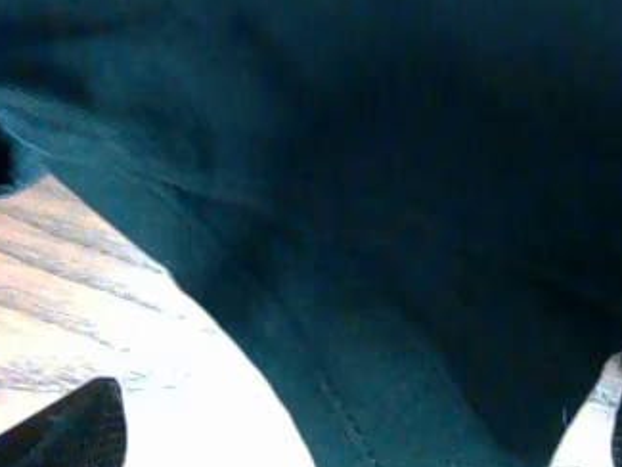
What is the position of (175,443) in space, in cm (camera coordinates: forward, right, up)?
(14.0, -2.9, -4.5)

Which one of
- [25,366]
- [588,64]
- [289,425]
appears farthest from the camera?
[25,366]

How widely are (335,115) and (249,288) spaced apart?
0.113ft

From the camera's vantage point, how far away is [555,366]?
0.101 meters

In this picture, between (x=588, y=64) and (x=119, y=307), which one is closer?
(x=588, y=64)

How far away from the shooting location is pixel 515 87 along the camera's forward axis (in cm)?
9.5

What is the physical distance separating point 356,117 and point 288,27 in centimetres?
1.9

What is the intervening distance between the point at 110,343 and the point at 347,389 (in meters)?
0.058

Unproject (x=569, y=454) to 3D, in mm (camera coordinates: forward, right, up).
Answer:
(110, 47, -40)

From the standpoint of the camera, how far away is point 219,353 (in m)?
0.130

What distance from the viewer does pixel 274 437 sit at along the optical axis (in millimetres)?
131

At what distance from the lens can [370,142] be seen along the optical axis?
0.340ft

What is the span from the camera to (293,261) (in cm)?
11.0

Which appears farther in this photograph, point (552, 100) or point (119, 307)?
point (119, 307)

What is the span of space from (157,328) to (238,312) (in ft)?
0.085

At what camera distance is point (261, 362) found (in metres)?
0.118

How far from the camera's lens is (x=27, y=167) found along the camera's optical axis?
0.130m

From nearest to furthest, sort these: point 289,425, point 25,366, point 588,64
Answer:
point 588,64 → point 289,425 → point 25,366

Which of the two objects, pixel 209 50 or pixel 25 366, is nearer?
pixel 209 50

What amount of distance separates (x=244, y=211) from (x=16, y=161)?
52mm

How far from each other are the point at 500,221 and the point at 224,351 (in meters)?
0.062

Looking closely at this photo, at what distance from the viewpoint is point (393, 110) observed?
10.2 centimetres

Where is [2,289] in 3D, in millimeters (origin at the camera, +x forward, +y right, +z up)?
(146, -69, -12)
